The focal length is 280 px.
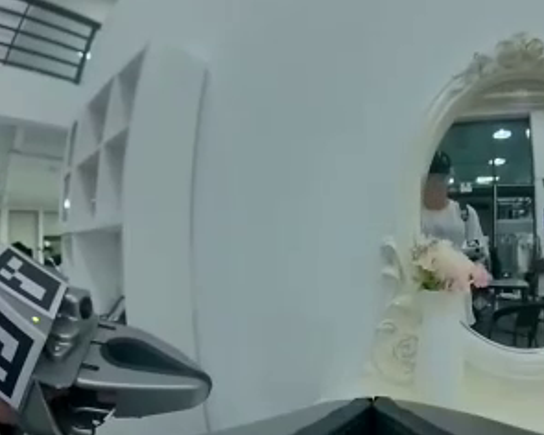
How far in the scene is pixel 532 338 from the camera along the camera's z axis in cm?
35.4

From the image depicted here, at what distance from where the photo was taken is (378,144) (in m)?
0.600

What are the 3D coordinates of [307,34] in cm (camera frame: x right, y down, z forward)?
(7.2, -55.2, 79.1)

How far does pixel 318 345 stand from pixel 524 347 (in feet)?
1.623

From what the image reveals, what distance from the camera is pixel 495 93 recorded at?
43.9cm

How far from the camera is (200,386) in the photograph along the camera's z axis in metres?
0.206

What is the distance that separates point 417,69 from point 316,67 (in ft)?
0.953

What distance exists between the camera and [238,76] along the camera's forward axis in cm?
97.1

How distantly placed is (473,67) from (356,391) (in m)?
0.735

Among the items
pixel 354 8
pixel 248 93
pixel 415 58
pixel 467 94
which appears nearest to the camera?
pixel 467 94

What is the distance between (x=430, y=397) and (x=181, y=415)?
95.1cm

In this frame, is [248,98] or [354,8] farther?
[248,98]

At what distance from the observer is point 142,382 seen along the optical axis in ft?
0.621

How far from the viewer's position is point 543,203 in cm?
37.7

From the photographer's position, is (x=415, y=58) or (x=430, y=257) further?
(x=415, y=58)

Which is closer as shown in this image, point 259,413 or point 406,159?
point 406,159

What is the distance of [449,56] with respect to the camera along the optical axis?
0.503 metres

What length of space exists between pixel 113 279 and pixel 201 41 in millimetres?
1129

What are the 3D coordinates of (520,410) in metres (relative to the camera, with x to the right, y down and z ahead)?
(0.426, 0.350, 0.290)

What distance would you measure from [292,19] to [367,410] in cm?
104.1

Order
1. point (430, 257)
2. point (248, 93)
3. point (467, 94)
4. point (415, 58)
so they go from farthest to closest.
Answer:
1. point (248, 93)
2. point (415, 58)
3. point (467, 94)
4. point (430, 257)

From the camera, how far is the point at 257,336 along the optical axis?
81.0cm

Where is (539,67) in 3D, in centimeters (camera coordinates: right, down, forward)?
(47.9, -32.8, 35.4)
